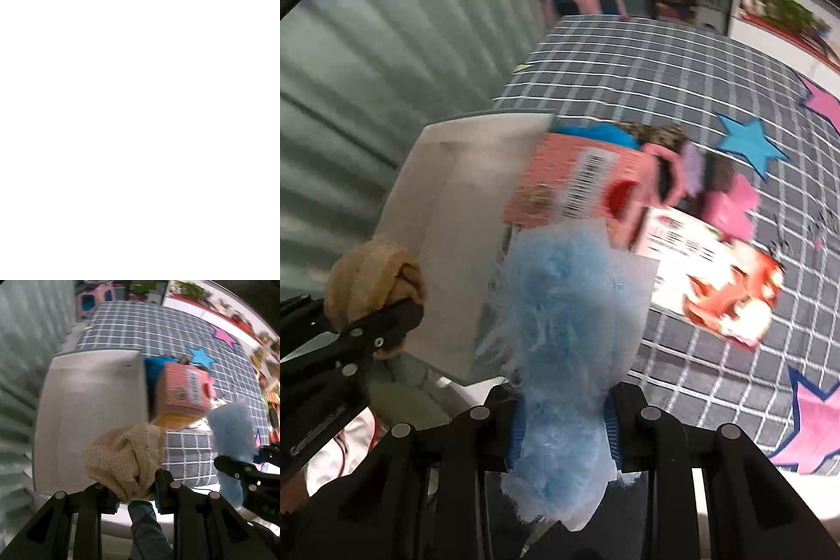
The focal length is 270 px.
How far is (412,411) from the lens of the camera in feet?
2.33

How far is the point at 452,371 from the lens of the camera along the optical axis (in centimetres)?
21.3

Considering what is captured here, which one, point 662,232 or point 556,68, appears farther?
point 556,68

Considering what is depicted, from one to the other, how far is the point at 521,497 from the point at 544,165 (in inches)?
7.54

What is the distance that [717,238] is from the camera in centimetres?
21.3

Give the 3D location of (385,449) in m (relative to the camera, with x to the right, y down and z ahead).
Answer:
(-0.052, 0.049, 0.054)

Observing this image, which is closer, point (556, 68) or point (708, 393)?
point (708, 393)

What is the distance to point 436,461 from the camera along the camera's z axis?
0.197ft

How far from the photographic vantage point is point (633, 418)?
7.7 cm

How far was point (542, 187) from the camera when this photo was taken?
167 millimetres

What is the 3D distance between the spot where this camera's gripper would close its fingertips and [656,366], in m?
0.17

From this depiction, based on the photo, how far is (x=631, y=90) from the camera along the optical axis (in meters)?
0.34

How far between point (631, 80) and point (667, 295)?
366mm

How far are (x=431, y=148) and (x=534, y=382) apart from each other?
1.097ft

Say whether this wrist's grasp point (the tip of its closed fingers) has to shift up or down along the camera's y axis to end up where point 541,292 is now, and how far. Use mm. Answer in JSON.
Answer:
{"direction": "up", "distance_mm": 39}

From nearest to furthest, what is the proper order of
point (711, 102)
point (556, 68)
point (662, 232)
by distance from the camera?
point (662, 232)
point (711, 102)
point (556, 68)

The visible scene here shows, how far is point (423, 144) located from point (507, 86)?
21.8 cm

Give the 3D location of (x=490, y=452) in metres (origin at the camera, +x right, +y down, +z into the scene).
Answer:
(-0.021, 0.050, 0.064)

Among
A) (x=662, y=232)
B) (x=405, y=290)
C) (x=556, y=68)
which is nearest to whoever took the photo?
(x=405, y=290)

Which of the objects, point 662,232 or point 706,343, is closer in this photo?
point 662,232

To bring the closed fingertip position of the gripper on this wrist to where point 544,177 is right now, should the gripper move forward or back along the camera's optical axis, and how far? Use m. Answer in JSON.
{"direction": "forward", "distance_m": 0.041}

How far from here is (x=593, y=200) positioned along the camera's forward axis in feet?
0.51

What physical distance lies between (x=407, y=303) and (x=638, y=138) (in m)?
0.27

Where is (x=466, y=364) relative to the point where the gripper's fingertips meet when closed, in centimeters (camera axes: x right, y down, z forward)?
(-8.6, 2.8, 8.4)

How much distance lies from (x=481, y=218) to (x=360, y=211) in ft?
2.37

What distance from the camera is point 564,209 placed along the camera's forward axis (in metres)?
0.16

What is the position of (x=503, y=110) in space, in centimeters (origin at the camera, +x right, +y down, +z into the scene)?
(-6.6, -19.8, 25.9)
